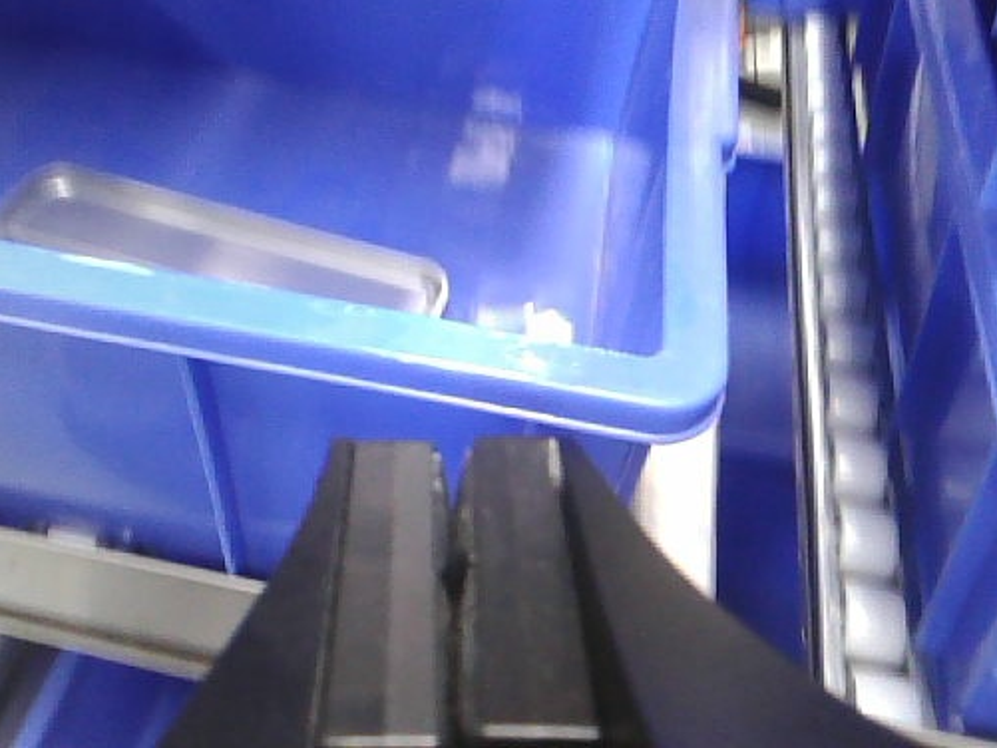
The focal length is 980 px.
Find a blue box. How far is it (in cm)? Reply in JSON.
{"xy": [416, 32], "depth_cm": 57.8}
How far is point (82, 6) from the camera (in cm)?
61.5
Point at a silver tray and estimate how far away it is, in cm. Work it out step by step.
Location: (72, 209)
Edge pixels: (8, 195), (446, 286)
Span in the image = √((446 - 8)² + (286 - 195)²) = 447 px
True span ≈ 24.0 cm
Depth = focal length × true span / span in the image = 980 × 24.0 / 447 = 52.6 cm
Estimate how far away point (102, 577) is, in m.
0.38
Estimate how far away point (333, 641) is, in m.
0.08
